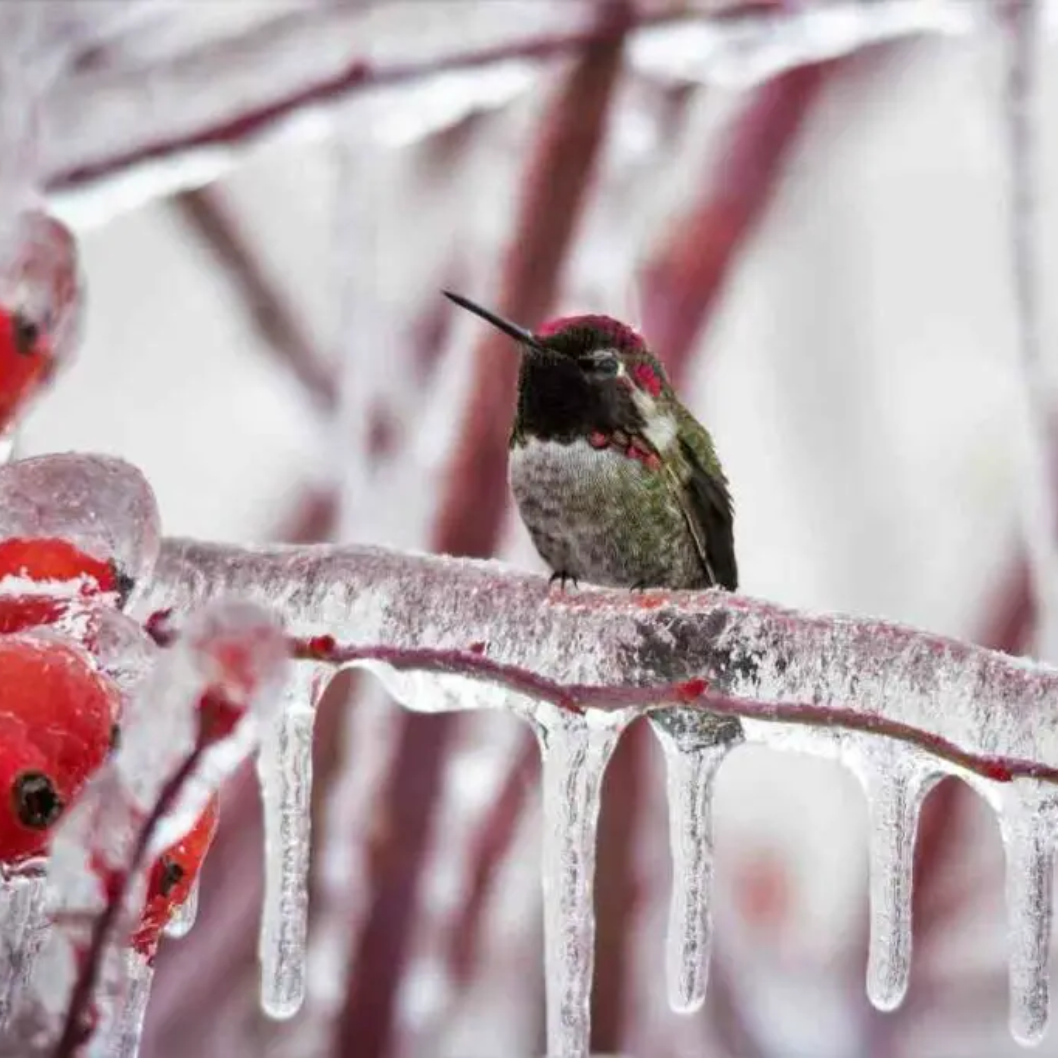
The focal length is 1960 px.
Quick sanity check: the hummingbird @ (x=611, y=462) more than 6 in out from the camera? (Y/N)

Y

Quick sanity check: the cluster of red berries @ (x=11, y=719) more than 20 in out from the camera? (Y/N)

N

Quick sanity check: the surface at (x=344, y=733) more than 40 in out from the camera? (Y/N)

N

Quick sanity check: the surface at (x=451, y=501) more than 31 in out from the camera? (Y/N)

N

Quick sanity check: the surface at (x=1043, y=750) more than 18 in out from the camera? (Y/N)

N

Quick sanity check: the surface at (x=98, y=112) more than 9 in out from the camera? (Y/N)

Y

